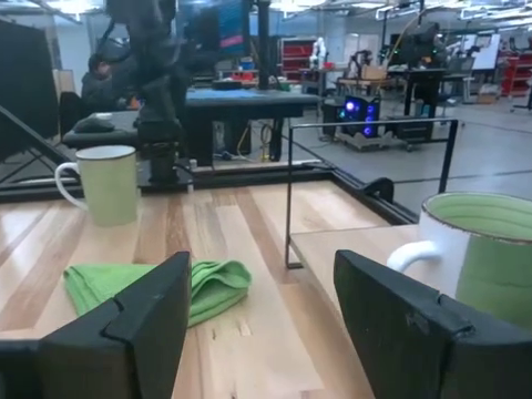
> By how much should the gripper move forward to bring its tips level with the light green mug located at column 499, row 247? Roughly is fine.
9 centimeters
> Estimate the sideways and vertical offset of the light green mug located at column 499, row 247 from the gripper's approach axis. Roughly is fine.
14 centimeters to the right, 4 centimeters down
